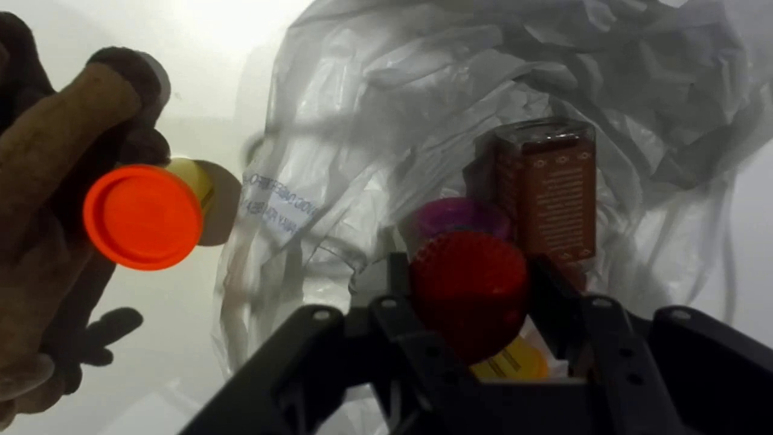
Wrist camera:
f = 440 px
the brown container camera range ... 23.3 centimeters
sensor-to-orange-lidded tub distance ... 21.0 centimeters
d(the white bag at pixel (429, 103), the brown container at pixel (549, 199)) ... 8.1 centimeters
